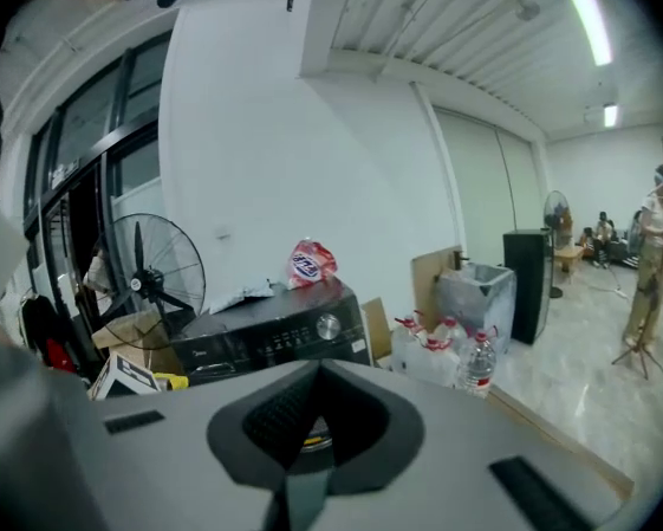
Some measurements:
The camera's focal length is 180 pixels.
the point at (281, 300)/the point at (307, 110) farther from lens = point at (307, 110)
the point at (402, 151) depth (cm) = 135.0
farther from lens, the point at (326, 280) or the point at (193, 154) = point at (193, 154)
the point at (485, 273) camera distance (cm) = 138.2
